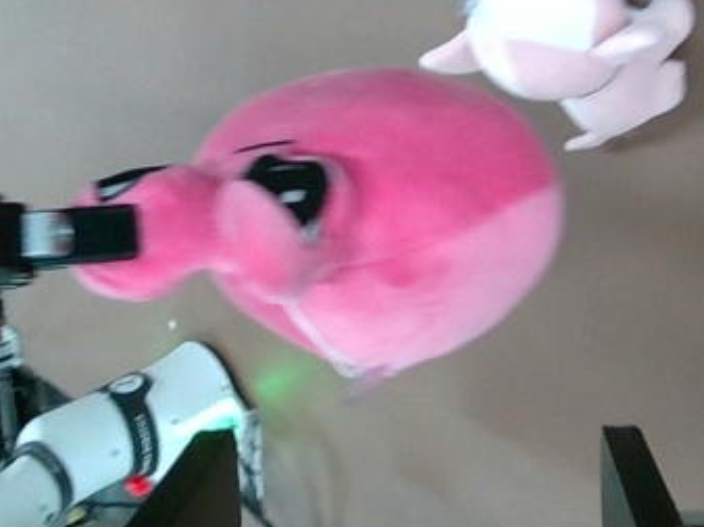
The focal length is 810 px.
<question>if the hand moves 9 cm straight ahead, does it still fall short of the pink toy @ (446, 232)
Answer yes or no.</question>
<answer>yes</answer>
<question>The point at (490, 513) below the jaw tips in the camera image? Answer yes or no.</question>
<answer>yes</answer>
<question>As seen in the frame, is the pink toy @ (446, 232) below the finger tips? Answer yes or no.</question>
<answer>no</answer>
